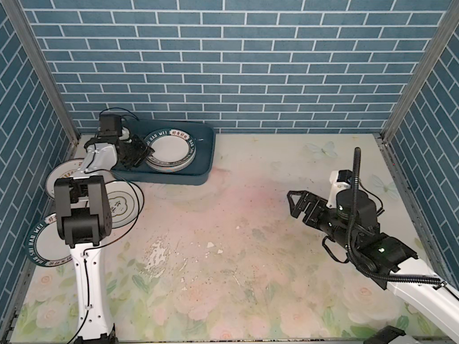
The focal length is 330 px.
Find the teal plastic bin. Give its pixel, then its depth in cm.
(202, 131), 120.3 cm
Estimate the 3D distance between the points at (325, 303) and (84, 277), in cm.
59.5
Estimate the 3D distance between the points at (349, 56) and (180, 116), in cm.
60.7
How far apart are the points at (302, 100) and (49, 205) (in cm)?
94.2
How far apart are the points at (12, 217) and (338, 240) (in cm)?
85.4
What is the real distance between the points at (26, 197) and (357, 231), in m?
0.907
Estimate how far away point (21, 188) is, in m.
0.945
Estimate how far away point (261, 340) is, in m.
0.815
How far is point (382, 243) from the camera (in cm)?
59.4
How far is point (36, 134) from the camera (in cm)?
103.8
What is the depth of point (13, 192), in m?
0.914
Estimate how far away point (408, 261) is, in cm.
55.3
